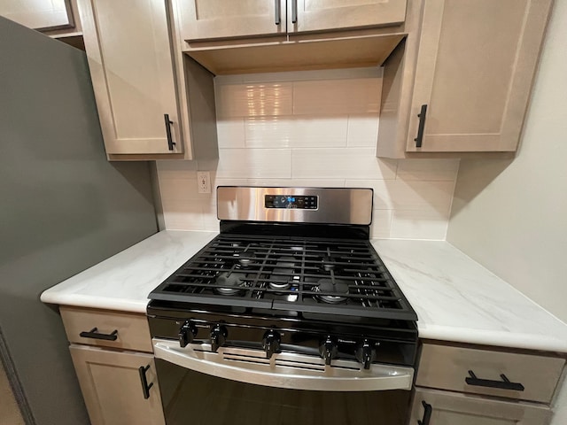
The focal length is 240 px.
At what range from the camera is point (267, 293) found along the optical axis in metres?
0.76

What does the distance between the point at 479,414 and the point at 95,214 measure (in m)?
1.49

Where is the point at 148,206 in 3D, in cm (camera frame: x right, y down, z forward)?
(-74, -3, 129)

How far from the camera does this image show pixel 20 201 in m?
0.72

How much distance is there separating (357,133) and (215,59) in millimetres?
699

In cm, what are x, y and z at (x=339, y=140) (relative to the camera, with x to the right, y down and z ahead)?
(27, -35, 114)

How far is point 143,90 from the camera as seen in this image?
2.98 feet

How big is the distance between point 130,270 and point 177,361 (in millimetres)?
406

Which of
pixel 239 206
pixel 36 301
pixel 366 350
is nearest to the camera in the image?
pixel 366 350

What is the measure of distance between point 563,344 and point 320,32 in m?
1.09

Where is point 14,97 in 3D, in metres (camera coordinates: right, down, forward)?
(-0.81, -0.34, 0.71)

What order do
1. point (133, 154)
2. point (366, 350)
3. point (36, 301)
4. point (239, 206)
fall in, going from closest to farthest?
1. point (366, 350)
2. point (36, 301)
3. point (133, 154)
4. point (239, 206)

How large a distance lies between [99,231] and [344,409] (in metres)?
1.13

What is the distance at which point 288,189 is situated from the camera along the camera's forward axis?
3.79 feet

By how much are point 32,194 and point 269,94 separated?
0.97 metres

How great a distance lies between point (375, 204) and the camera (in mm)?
1192

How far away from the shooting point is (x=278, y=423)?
76cm

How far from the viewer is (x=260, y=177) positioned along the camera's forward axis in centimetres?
123

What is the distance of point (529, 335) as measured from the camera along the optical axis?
59 cm

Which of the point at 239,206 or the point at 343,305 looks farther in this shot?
the point at 239,206

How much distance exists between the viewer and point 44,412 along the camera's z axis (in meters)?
0.79

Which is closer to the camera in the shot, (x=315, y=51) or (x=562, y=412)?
(x=562, y=412)

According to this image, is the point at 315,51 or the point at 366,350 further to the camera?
the point at 315,51
